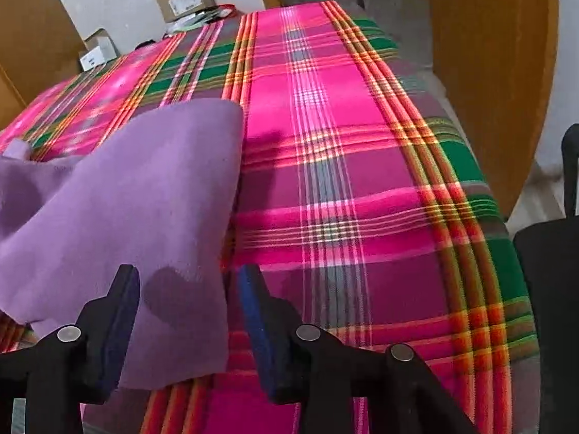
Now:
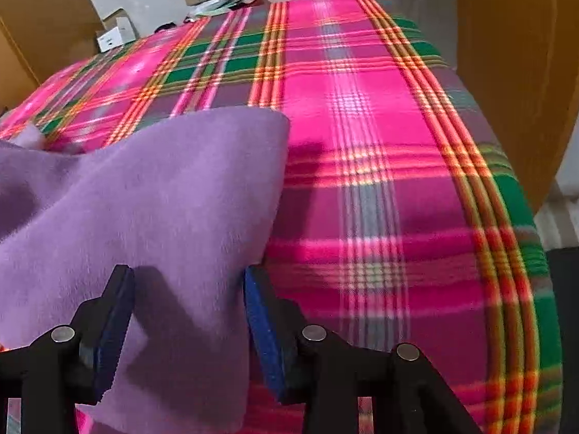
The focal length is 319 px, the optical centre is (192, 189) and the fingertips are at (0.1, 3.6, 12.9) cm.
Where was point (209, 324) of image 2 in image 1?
[188, 289]
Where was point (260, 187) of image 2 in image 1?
[223, 163]
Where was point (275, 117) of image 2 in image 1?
[231, 106]
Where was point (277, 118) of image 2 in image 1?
[234, 107]
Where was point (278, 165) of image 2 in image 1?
[236, 148]
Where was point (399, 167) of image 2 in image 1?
[350, 144]
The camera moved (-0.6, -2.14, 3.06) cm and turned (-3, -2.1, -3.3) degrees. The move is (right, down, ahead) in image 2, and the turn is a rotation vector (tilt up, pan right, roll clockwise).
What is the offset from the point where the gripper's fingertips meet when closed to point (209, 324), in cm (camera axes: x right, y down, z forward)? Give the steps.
Same point in image 1: (188, 289)
Lens distortion: too large to triangulate
Depth ≈ 11.8 cm
Right of the camera ≈ 0.6 cm
Down from the camera ≈ 5.3 cm
From the fingertips = (right, down, depth) - fingertips = (0.6, 5.3, 11.8) - (0.1, 3.6, 12.9) = (0.5, 1.7, -1.1) cm
Is that point where the fingertips would close? maybe
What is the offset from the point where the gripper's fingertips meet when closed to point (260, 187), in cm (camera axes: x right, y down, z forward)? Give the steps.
Same point in image 1: (223, 163)
Lens distortion: small
Without the rotation = (223, 163) rotated by (3, 2.1, 3.3) degrees = (237, 148)
Shift in y = 148 - 187 = -39 px
Pixels from centre = 148 - 189 = -41 px
Depth = (focal length · move down - pixels from centre · move ahead) / shift = (319 · (-2.14) - (-41) · 3.06) / (-39) = (-682.66 - (-125.46)) / (-39) = -557.2 / (-39) = 14.3 cm
Right of the camera = (x - centre x) · depth / focal length = (260 - 192) · 14.3 / 319 = 3.0 cm
Down from the camera = (y - centre y) · depth / focal length = (187 - 189) · 14.3 / 319 = -0.1 cm
From the fingertips = (right, down, depth) - fingertips = (3.0, -0.1, 14.3) - (0.1, 3.6, 12.9) = (2.9, -3.7, 1.4) cm
Is that point where the fingertips would close? no
